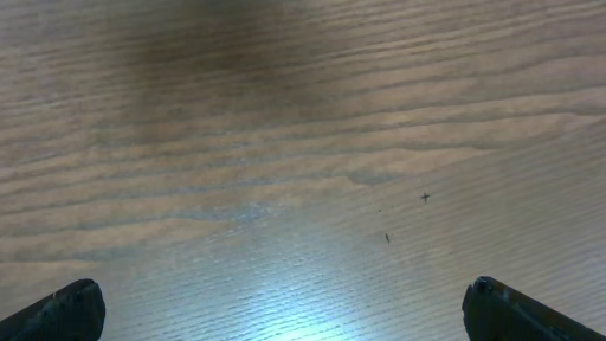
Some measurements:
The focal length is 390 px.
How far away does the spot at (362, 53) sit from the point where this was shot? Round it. It's about 27 cm away.
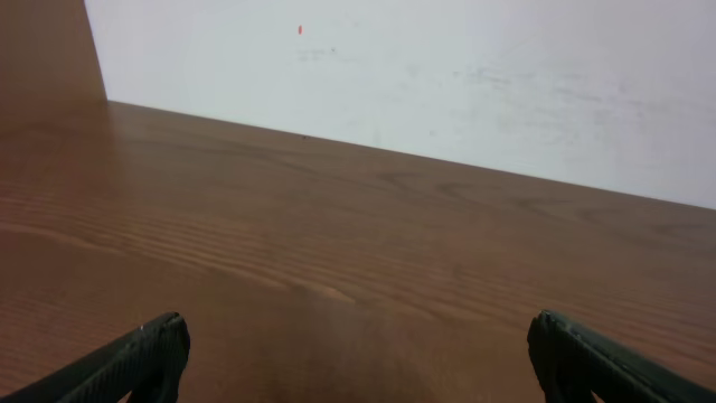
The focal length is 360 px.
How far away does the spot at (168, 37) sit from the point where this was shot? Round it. It's about 58 cm away.
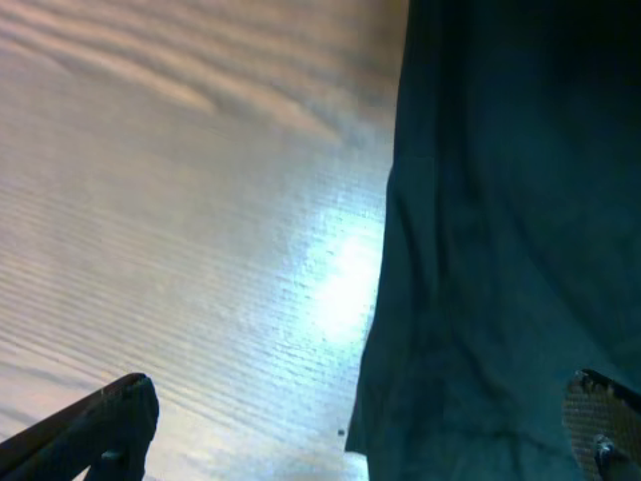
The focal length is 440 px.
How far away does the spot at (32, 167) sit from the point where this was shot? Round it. It's about 24 cm away.
